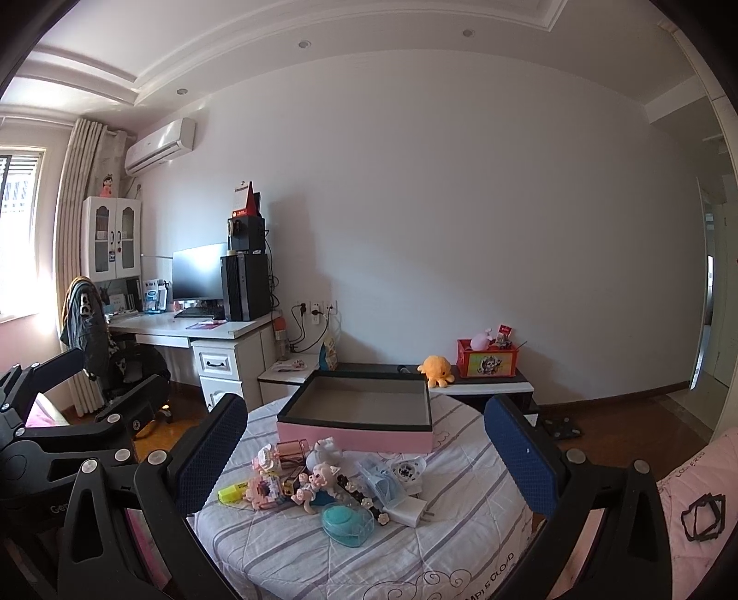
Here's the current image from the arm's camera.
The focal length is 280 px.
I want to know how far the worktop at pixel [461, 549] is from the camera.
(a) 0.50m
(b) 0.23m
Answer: b
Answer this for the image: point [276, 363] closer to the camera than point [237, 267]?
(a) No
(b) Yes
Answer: a
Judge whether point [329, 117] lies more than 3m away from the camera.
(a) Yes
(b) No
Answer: b
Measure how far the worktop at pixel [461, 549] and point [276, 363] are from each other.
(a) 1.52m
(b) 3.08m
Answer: a
